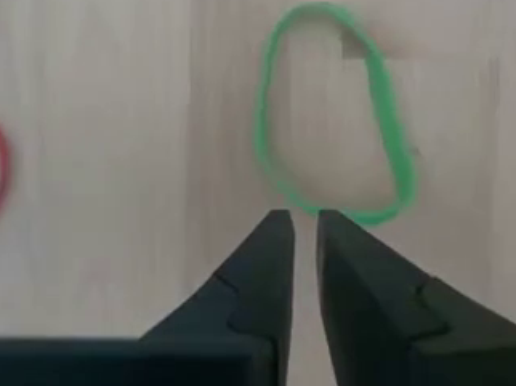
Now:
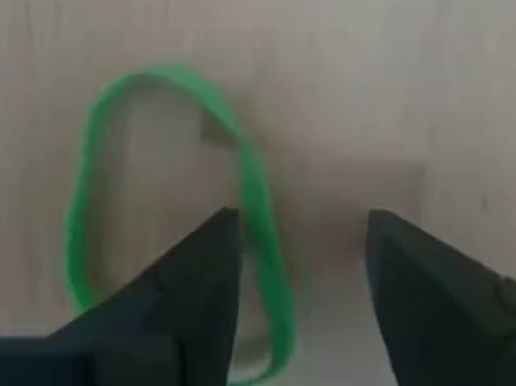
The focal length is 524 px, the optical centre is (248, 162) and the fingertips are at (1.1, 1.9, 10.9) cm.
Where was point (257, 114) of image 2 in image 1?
[380, 33]
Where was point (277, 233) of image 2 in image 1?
[399, 118]
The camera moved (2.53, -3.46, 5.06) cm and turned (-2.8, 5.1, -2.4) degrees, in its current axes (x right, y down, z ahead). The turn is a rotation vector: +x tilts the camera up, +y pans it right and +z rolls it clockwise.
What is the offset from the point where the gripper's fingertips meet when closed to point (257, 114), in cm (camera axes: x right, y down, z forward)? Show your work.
Match in image 1: (380, 33)
Lens distortion: small
With the camera's turn undone = (380, 33) rotated by (2.8, -5.1, 2.4) degrees = (338, 13)
Disparity in y = 13 - 114 = -101 px
Pixels from centre = 13 - 162 = -149 px
Depth = (focal length * move down - pixels from centre * move ahead) / disparity = (524 * (-3.46) - (-149) * 5.06) / (-101) = (-1813.04 - (-753.94)) / (-101) = -1059.1 / (-101) = 10.5 cm
Right of the camera = (x - centre x) * depth / focal length = (257 - 248) * 10.5 / 524 = 0.2 cm
Down from the camera = (y - centre y) * depth / focal length = (114 - 162) * 10.5 / 524 = -1.0 cm
Offset = (right, down, depth) - fingertips = (0.2, -1.0, 10.5) - (1.1, 1.9, 10.9) = (-0.9, -2.9, -0.4) cm
Is that point where the fingertips would close? no
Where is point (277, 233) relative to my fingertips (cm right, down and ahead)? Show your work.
Match in image 1: (399, 118)
Lens distortion: small
With the camera's turn undone = (399, 118) rotated by (2.8, -5.1, 2.4) degrees = (352, 99)
Disparity in y = 99 - 233 = -134 px
Pixels from centre = 99 - 162 = -63 px
Depth = (focal length * move down - pixels from centre * move ahead) / disparity = (524 * (-3.46) - (-63) * 5.06) / (-134) = (-1813.04 - (-318.78)) / (-134) = -1494.26 / (-134) = 11.2 cm
Right of the camera = (x - centre x) * depth / focal length = (277 - 248) * 11.2 / 524 = 0.6 cm
Down from the camera = (y - centre y) * depth / focal length = (233 - 162) * 11.2 / 524 = 1.5 cm
Offset = (right, down, depth) - fingertips = (0.6, 1.5, 11.2) - (1.1, 1.9, 10.9) = (-0.5, -0.4, 0.3) cm
Is that point where the fingertips would close? yes
